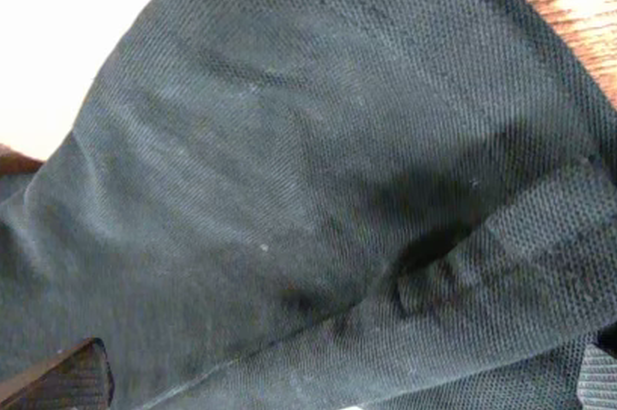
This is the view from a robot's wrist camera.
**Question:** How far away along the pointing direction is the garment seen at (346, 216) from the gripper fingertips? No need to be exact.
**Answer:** approx. 3 cm

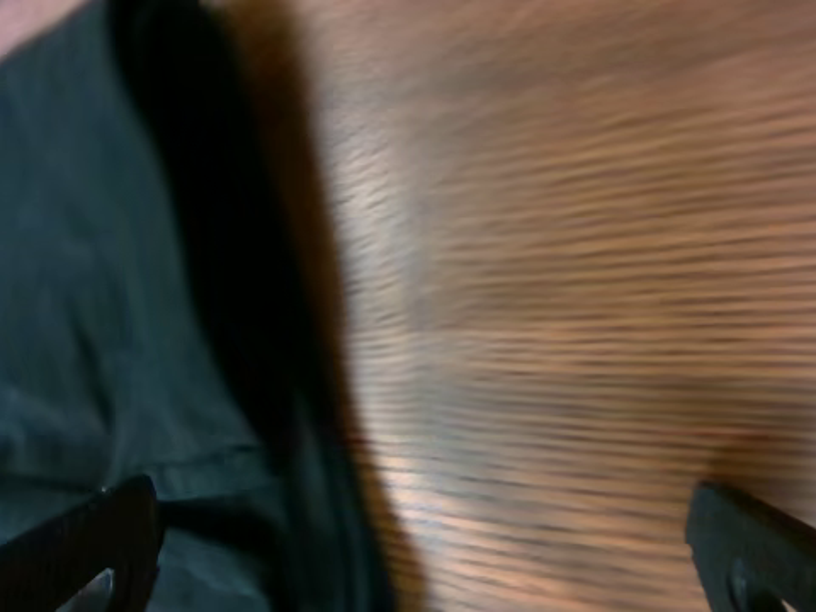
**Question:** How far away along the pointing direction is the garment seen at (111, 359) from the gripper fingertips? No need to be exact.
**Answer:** approx. 5 cm

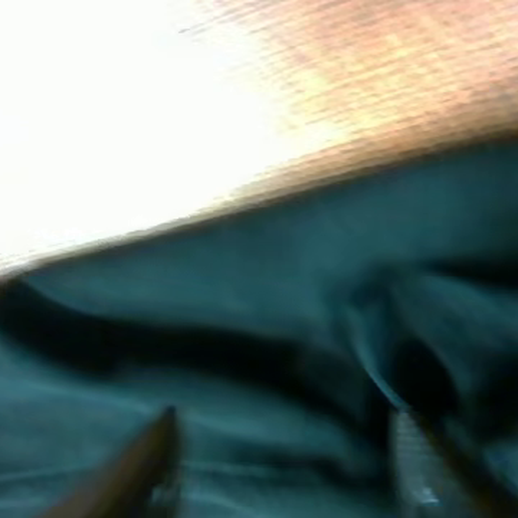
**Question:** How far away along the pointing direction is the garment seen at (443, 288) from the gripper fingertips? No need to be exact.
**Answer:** approx. 4 cm

